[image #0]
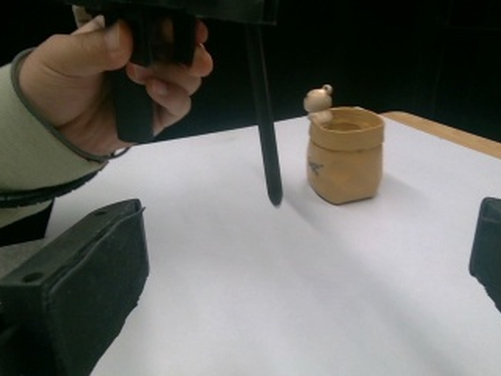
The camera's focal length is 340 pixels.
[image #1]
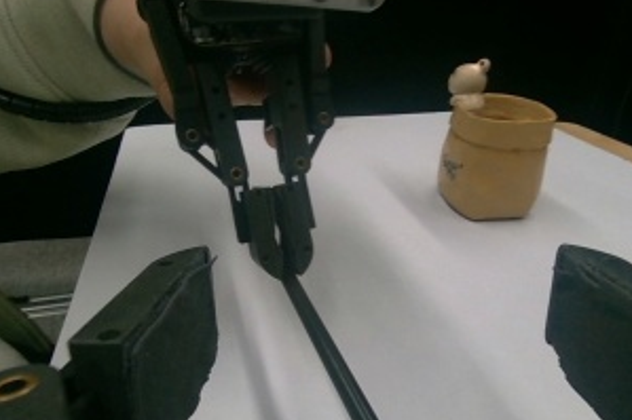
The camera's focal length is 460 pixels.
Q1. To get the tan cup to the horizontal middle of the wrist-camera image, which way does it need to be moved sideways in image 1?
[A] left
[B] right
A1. [A]

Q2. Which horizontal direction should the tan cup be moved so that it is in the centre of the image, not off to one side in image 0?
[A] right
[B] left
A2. [B]

